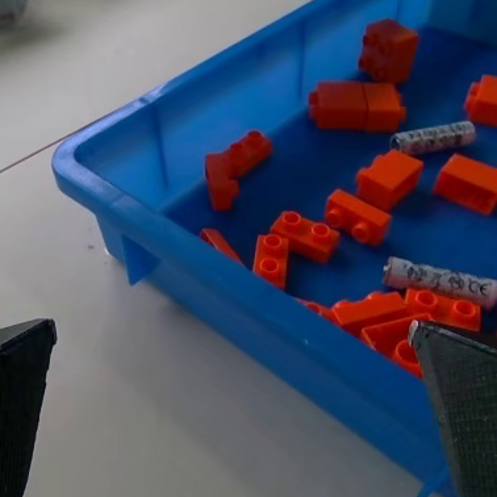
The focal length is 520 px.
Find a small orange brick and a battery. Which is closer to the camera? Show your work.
Small orange brick: pixel (468, 183), depth ≈ 25.1 cm
Battery: pixel (401, 272), depth ≈ 22.1 cm
Depths: 22.1 < 25.1
Closer to the camera: battery
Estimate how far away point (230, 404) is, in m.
0.20
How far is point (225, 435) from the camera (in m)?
0.19
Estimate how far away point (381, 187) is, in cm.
25.2
